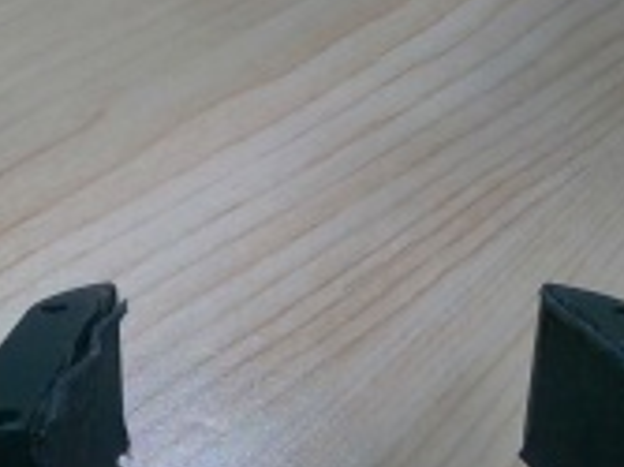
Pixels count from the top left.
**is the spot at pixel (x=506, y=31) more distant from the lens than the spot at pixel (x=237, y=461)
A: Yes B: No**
A

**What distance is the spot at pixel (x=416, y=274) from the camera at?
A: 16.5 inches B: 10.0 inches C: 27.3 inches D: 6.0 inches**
D

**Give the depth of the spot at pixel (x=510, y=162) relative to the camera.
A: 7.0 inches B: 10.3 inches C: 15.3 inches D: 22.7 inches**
A

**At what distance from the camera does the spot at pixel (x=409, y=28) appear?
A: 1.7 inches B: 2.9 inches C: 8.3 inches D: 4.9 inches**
C

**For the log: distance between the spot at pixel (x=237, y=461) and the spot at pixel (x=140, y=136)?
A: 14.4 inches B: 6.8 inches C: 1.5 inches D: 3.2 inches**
D

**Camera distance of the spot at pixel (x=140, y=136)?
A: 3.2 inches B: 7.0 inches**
B

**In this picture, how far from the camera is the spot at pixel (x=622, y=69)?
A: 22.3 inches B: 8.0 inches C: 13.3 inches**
B

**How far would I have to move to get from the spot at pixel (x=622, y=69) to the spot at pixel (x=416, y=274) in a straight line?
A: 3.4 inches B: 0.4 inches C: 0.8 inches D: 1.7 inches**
A

